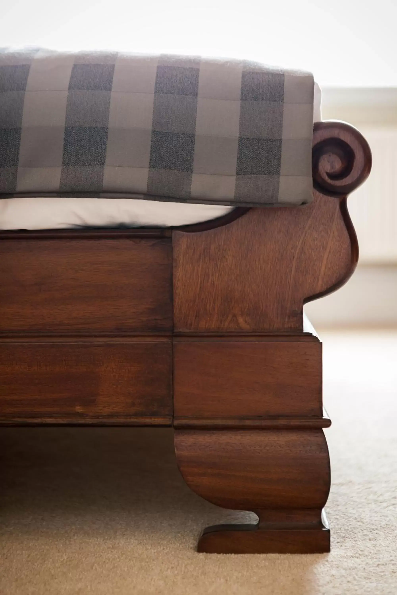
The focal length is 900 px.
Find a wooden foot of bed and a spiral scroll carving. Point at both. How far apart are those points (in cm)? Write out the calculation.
Wooden foot of bed: pixel (260, 487), depth ≈ 107.6 cm
Spiral scroll carving: pixel (339, 158), depth ≈ 105.1 cm
Offset across the image ≈ 40.1 cm
Depth offset = 107.6 - 105.1 = 2.5 cm
Total distance = sqrt(offset across the image^2 + depth offset^2) = sqrt(40.1^2 + 2.5^2) = 40.2 cm
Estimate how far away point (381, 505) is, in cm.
120.1
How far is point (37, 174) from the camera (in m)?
1.06
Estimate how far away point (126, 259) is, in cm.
107.9
